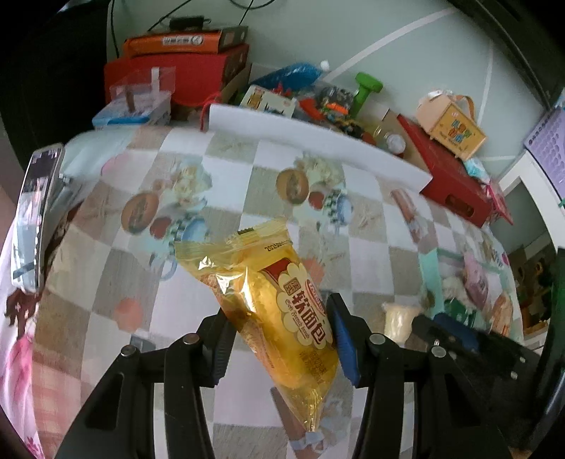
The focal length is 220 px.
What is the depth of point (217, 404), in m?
0.130
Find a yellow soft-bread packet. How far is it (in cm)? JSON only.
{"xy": [265, 292], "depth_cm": 8.4}
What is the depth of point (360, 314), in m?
0.201
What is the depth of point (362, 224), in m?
0.255
